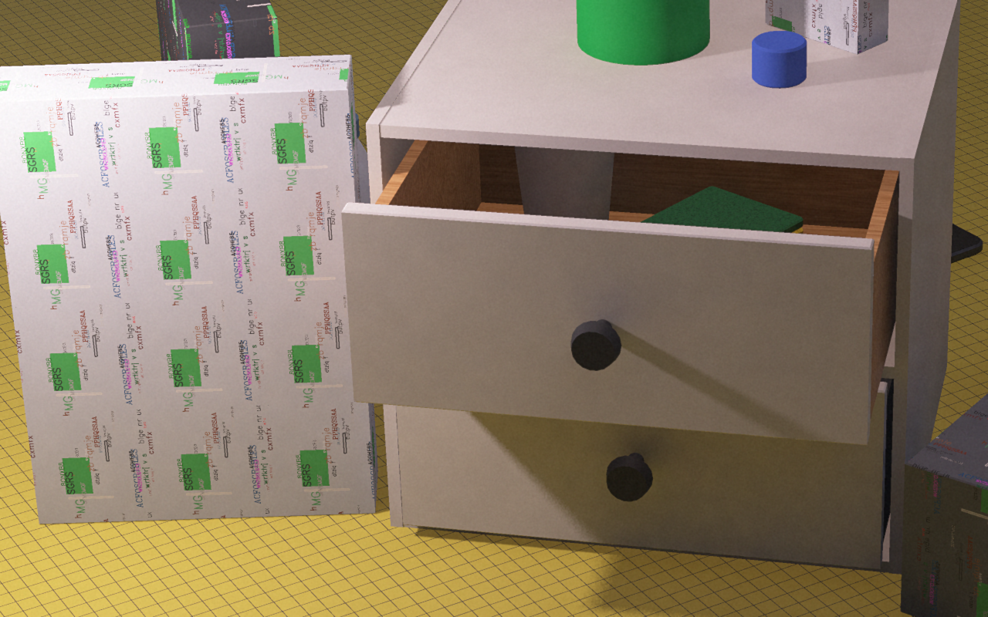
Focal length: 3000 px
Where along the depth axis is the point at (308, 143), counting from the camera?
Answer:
1.74 metres.
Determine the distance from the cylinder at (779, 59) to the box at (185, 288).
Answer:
0.38 metres.
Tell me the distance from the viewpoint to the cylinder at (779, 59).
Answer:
1.74 metres.
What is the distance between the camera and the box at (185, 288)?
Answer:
1.79 metres.
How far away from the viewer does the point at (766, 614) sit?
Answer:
1.74 metres.
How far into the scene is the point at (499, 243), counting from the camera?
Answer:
1.63 metres.
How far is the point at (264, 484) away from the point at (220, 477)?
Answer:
0.03 metres.
